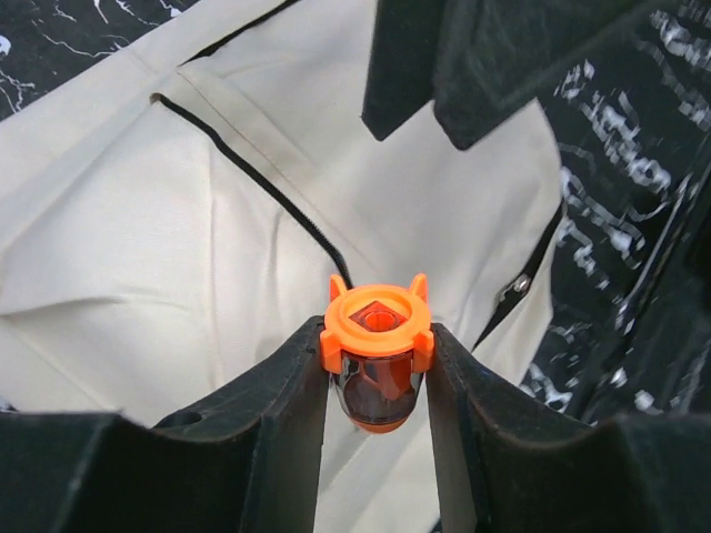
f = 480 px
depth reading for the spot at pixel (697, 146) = 44.8 cm
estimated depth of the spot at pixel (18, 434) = 3.4 cm
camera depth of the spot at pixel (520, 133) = 34.1 cm
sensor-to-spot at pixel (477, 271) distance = 32.1 cm
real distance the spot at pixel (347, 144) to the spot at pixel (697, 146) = 36.6 cm
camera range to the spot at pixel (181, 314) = 24.2 cm
